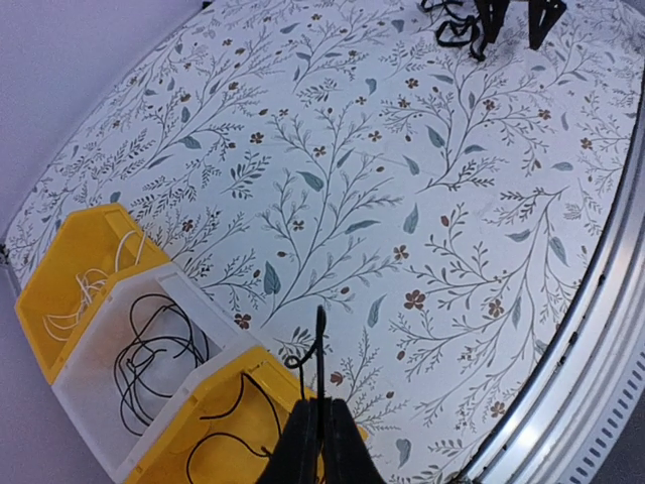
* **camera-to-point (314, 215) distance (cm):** 34.1
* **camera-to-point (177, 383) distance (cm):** 29.9
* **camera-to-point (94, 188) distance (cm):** 41.3
